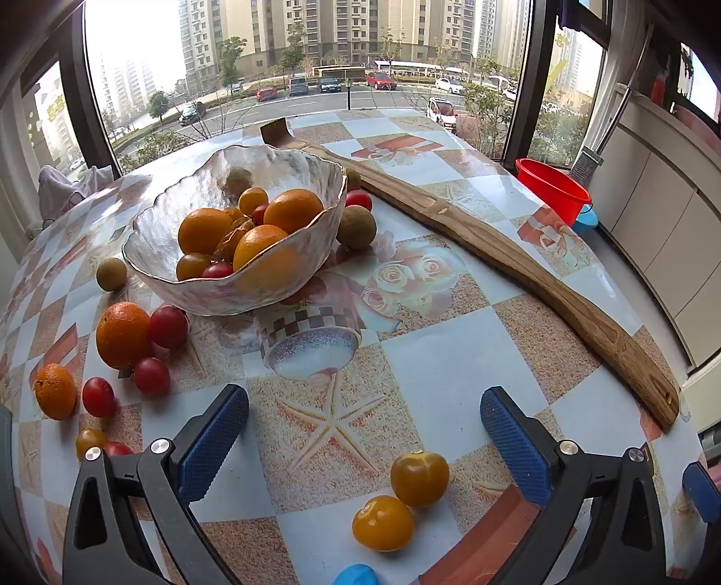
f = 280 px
How far does the camera sit from the spot at x=524, y=393 (centimetres)? Leave out the unit.
Answer: 11.3
What's the z-distance of the spot at x=222, y=342 from the camera (centimetres)? Leave out the unit.
Answer: 13.1
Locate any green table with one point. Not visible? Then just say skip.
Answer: skip
Point to a red tomato, then give the depth in centimetres. Not visible? Then just say skip.
Answer: x=359, y=199, 17.4 cm
Give a pixel on the patterned counter, and its distance along the optical axis in centimetres. Not visible? Then just say skip.
Answer: x=450, y=360, 12.5 cm
